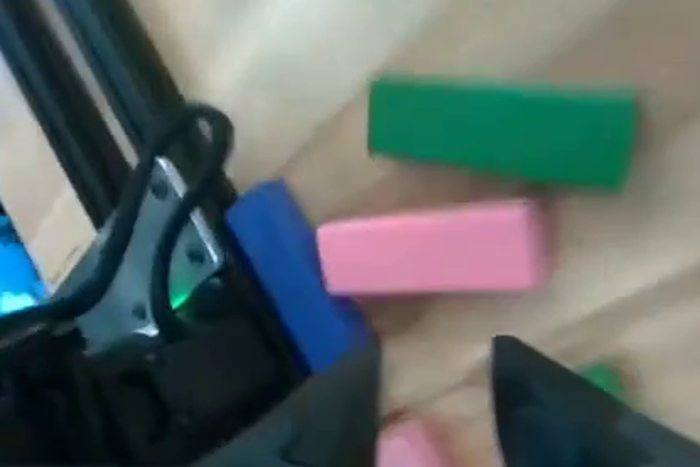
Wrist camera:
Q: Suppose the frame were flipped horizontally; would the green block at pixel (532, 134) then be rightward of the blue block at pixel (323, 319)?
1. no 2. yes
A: 1. no
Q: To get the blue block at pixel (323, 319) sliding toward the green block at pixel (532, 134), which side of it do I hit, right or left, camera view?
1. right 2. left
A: 2. left
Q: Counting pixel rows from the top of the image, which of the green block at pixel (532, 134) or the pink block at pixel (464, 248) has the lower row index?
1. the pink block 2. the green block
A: 2. the green block
